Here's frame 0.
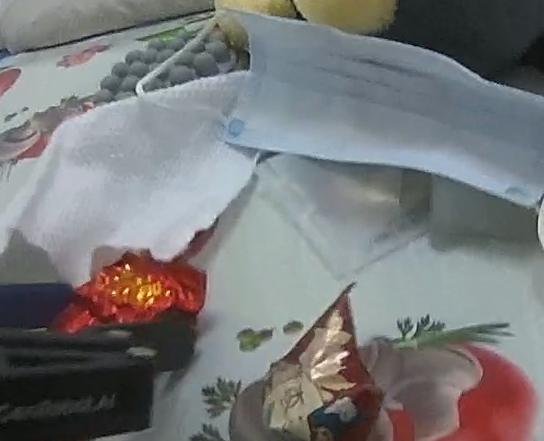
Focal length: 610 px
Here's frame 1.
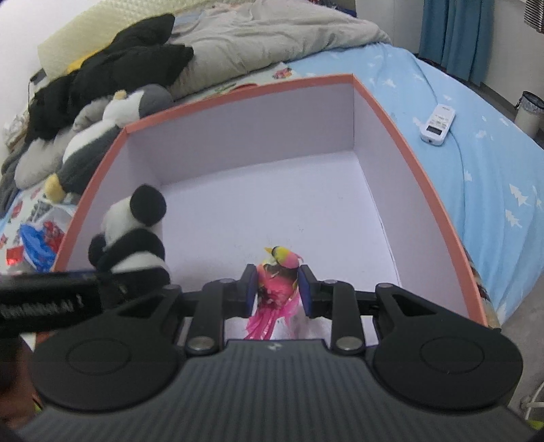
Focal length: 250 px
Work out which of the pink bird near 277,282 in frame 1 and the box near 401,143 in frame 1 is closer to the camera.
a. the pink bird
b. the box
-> a. the pink bird
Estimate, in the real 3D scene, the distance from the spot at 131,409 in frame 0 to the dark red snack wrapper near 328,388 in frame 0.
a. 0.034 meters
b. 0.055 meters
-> b. 0.055 meters
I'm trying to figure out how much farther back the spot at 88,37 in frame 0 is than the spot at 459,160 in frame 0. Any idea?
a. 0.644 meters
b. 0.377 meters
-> b. 0.377 meters
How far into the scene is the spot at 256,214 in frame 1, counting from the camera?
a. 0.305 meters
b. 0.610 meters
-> a. 0.305 meters
